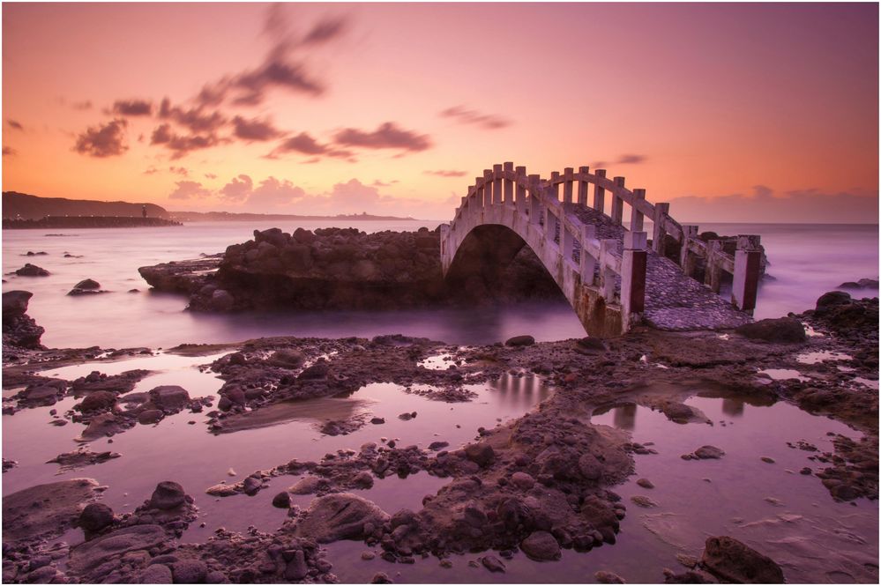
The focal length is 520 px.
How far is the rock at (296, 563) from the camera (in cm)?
371.1
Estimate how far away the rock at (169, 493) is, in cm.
456.2
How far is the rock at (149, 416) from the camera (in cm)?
672.3
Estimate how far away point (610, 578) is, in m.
3.598
